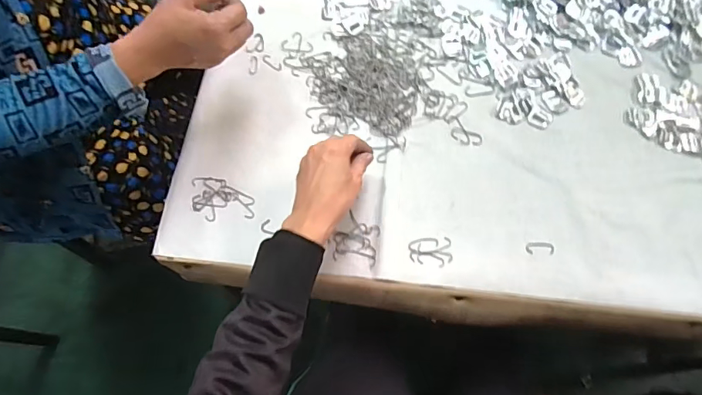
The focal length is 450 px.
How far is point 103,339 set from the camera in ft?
4.245

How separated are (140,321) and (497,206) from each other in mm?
1144

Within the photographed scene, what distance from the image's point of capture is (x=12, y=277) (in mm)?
1263

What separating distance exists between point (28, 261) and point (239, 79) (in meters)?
1.066

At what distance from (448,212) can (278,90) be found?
27.8 cm

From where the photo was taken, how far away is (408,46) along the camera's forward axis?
0.641 meters

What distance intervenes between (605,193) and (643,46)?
0.255 metres

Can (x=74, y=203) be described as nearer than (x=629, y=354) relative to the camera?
Yes

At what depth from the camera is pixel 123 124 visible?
67.5 centimetres

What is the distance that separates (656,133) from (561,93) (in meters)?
0.133

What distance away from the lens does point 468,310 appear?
51.9cm

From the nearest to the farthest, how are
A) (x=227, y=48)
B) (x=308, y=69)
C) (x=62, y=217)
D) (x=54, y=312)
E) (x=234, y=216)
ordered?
(x=227, y=48), (x=234, y=216), (x=308, y=69), (x=62, y=217), (x=54, y=312)

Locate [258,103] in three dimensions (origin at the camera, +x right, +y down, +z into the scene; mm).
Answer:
(-124, -125, 598)

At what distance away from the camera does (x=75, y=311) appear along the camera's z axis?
1276 mm

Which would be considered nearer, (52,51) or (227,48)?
(227,48)

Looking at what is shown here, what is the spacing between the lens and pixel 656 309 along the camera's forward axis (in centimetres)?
52.2

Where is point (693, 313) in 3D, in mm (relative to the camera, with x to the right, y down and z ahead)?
(398, 135, 519)

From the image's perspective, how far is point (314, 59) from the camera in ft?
2.055

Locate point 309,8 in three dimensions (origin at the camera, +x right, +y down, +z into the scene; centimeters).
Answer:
(-6.1, -27.8, 65.9)

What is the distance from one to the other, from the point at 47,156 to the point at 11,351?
38.42 inches

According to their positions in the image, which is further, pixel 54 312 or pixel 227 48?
pixel 54 312

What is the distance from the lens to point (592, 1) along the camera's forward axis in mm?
665

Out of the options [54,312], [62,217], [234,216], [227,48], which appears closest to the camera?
[227,48]
